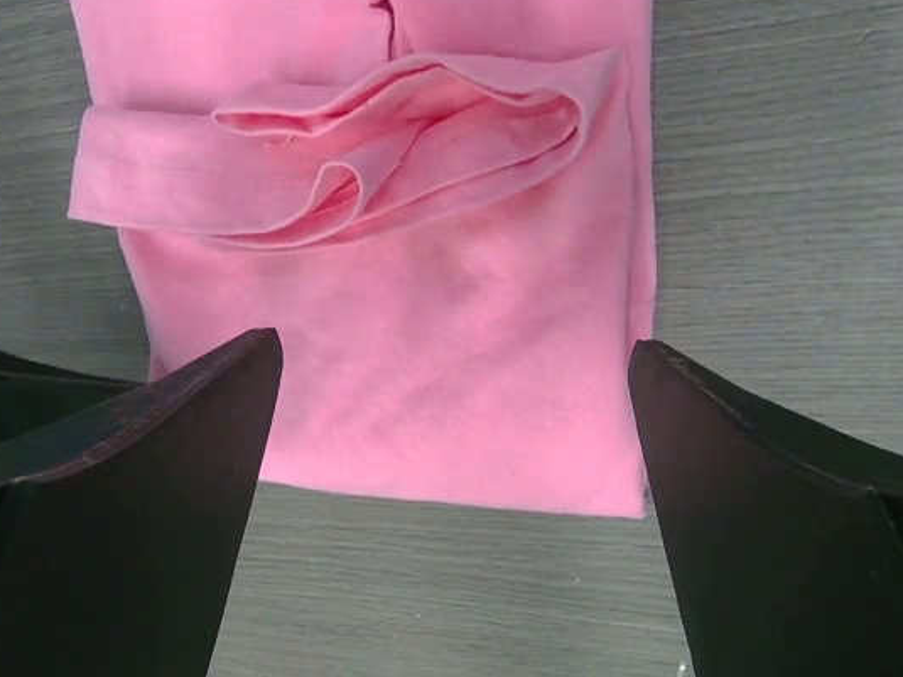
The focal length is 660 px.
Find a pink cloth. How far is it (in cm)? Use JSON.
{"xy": [365, 142], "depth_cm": 20.0}
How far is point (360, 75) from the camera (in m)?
0.229
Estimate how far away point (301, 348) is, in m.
0.251
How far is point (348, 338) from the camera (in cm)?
24.4
